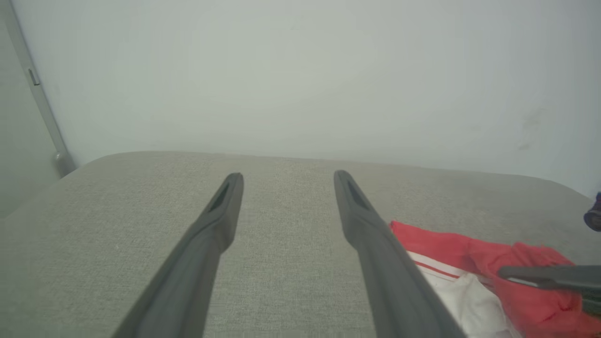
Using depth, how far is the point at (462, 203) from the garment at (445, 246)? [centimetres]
14.5 centimetres
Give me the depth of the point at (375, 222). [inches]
2.9 inches
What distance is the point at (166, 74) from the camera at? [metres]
0.578 metres
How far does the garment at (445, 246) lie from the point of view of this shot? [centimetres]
28.0 centimetres
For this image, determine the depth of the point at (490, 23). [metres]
0.549 metres
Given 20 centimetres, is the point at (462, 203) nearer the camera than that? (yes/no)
no
